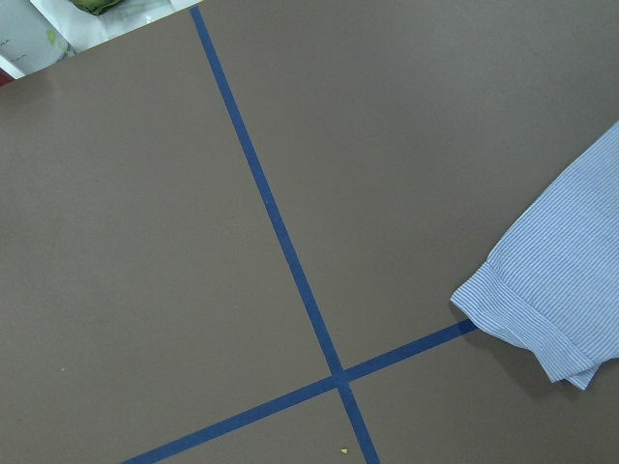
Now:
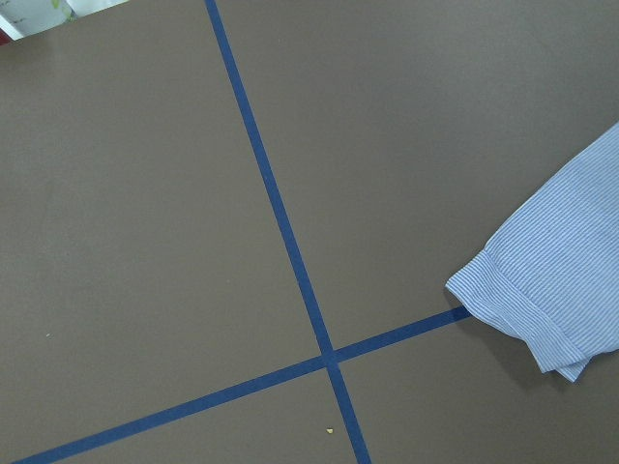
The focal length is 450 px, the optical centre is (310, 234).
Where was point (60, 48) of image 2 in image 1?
[59, 85]
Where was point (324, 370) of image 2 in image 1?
[335, 391]
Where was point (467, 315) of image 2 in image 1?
[474, 328]
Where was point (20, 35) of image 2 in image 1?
[21, 73]
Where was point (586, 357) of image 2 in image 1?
[595, 364]
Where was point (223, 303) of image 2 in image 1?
[232, 328]
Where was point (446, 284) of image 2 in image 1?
[451, 298]
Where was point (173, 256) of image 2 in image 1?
[180, 285]
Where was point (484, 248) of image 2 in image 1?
[486, 260]
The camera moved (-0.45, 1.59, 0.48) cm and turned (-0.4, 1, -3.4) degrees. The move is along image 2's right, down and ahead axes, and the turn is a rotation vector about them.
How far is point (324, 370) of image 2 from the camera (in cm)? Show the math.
Match in image 1: (335, 391)
Lens distortion: small
With the camera's turn undone = (335, 391) rotated by (0.4, -1, 3.4) degrees = (318, 388)
Parallax in y = 388 − 370 = 18 px
Pixels from centre = 388 − 234 = 154 px
Depth = (focal length × move down − pixels from centre × move ahead) / parallax = (450 × 1.59 − 154 × 0.48) / 18 = (715.5 − 73.92) / 18 = 641.58 / 18 = 35.6 cm
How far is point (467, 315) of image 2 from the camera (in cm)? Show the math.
Match in image 1: (474, 328)
Lens distortion: small
With the camera's turn undone = (474, 328) rotated by (0.4, -1, 3.4) degrees = (459, 333)
Parallax in y = 333 − 315 = 18 px
Pixels from centre = 333 − 234 = 99 px
Depth = (focal length × move down − pixels from centre × move ahead) / parallax = (450 × 1.59 − 99 × 0.48) / 18 = (715.5 − 47.52) / 18 = 667.98 / 18 = 37.1 cm
